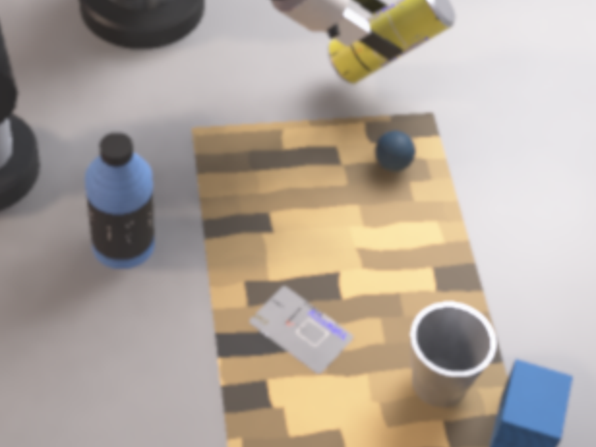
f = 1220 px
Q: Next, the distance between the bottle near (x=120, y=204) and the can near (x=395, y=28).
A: about 35 centimetres
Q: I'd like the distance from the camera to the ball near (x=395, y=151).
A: about 125 centimetres
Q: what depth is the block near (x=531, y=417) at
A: about 104 centimetres
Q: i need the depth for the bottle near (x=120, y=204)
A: about 110 centimetres
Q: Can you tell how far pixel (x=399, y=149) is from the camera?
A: about 125 centimetres
